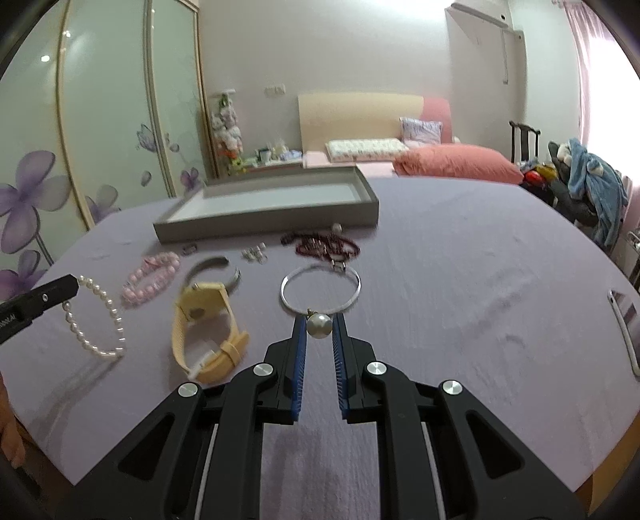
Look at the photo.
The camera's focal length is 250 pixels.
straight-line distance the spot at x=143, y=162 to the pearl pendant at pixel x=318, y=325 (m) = 1.58
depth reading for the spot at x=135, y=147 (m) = 1.02
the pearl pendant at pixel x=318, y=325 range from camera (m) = 0.12
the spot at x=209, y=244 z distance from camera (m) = 0.31
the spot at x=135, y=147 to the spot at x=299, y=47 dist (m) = 1.63
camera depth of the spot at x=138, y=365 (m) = 0.15
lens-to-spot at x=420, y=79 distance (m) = 1.75
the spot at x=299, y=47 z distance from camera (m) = 1.59
